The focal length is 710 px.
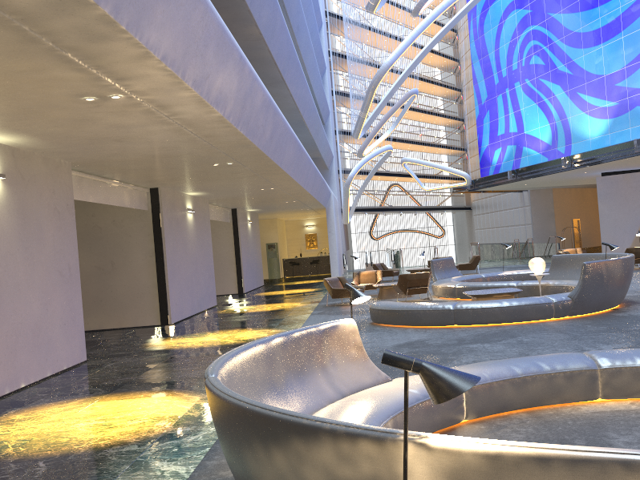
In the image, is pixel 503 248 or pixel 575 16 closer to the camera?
pixel 575 16

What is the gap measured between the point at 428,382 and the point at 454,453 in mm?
244

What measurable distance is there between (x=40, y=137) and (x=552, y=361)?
7.32 metres

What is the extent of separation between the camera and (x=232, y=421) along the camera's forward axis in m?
3.30

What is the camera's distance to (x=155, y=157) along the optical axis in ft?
41.6

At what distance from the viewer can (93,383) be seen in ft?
33.0

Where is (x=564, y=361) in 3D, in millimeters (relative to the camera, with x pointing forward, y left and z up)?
(6481, -2254, -1125)

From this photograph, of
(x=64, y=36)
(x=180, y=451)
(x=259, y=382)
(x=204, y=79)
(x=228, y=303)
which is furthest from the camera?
(x=228, y=303)

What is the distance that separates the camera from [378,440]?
2.47 meters

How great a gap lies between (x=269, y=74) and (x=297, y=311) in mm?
7035

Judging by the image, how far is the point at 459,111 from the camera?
61036mm

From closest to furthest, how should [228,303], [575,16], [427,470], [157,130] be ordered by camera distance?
[427,470] < [157,130] < [228,303] < [575,16]

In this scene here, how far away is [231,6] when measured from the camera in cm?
1473

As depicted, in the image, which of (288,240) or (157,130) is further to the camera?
(288,240)

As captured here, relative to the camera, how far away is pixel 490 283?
675 inches

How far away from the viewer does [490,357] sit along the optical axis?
928cm

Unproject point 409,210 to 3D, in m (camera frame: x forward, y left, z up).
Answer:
(52.94, -6.69, 2.22)

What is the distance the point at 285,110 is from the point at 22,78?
19.8 metres

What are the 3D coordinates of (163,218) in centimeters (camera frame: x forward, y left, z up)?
(1784, 389, 54)

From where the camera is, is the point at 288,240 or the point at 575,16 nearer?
the point at 575,16

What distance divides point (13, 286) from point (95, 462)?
16.0 feet

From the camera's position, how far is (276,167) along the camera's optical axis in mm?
15749

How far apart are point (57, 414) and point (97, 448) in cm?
190
